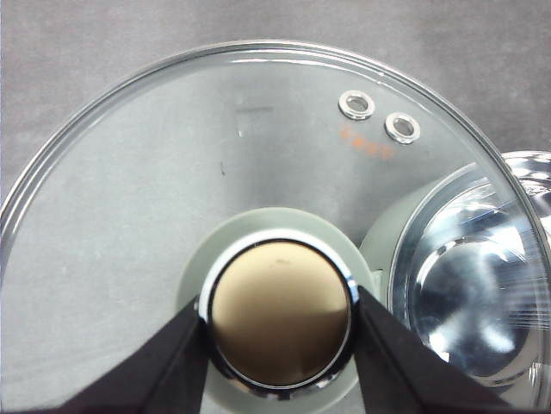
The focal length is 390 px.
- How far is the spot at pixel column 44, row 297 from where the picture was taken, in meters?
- 0.395 meters, roughly.
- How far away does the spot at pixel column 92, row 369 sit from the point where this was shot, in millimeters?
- Its depth is about 381 millimeters.
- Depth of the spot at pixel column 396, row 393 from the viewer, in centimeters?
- I'd say 8.4 centimeters.
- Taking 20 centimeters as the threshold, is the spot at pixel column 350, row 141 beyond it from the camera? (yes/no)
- Yes.
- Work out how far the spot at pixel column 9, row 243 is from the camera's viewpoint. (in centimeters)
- I'd estimate 16.2 centimeters.
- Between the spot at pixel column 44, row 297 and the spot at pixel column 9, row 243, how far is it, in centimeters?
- My estimate is 27.8 centimeters.
